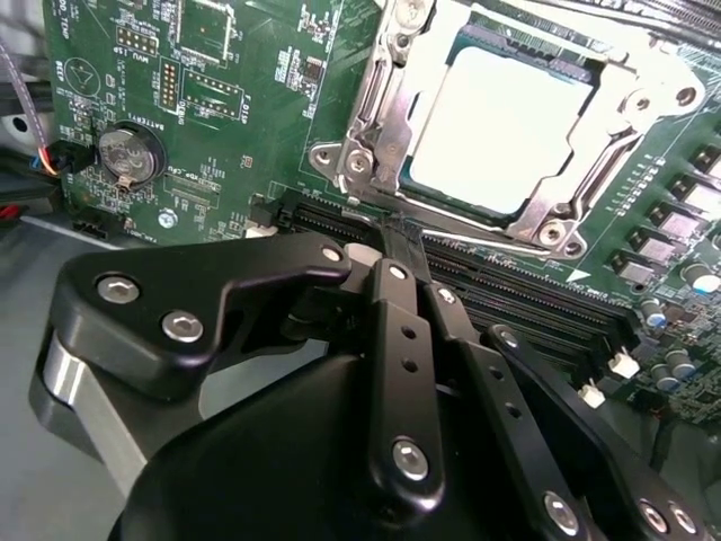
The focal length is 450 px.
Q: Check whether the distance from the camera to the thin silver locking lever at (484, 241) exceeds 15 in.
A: no
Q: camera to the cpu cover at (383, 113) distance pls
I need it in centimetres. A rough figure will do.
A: I'd estimate 13 cm.
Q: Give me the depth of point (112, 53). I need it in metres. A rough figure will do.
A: Roughly 0.14 m.
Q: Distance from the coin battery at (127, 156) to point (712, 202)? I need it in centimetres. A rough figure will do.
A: It comes to 19 cm.
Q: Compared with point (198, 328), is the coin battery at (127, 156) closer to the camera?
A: no
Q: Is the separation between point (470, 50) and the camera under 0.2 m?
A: yes
